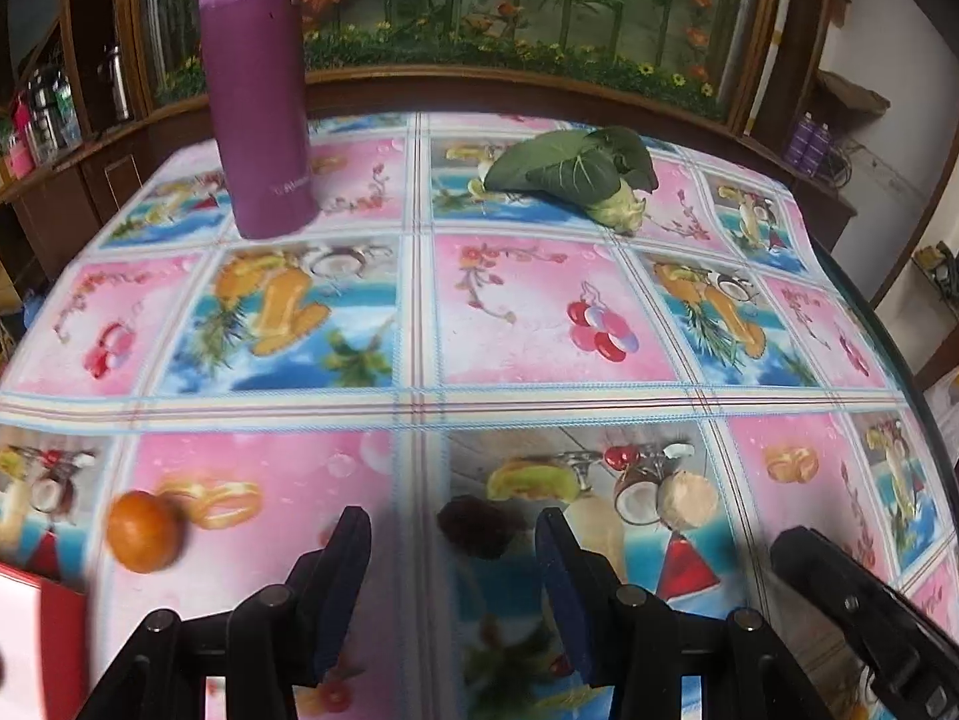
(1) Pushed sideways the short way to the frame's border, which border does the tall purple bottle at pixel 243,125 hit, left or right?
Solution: Left
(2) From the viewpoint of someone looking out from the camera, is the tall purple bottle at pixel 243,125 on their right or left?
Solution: Left
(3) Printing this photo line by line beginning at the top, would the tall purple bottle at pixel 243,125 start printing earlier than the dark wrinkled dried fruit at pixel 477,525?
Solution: Yes
